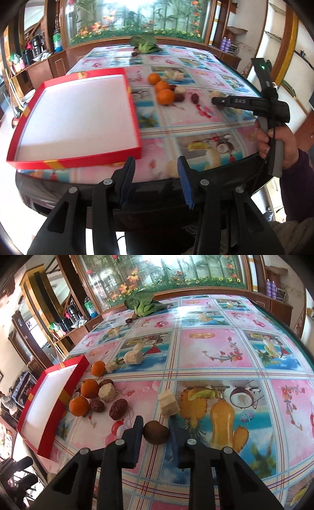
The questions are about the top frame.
> How far does the camera sit from the red tray @ column 78, row 163? Report lengths in centimetres. Tell me briefly.
About 12.9 cm.
> Find the distance between the surface at column 209, row 151 and the camera. Report lengths in centimetres. Tell me briefly.
Close to 17.9 cm.
> the depth at the surface at column 226, row 37? Report lengths in centimetres. Tell me briefly.
The surface at column 226, row 37 sits about 107.6 cm away.
> Am I right that the surface at column 215, row 53 is closer to the camera than the surface at column 55, row 156, or not? Return a boolean.
False
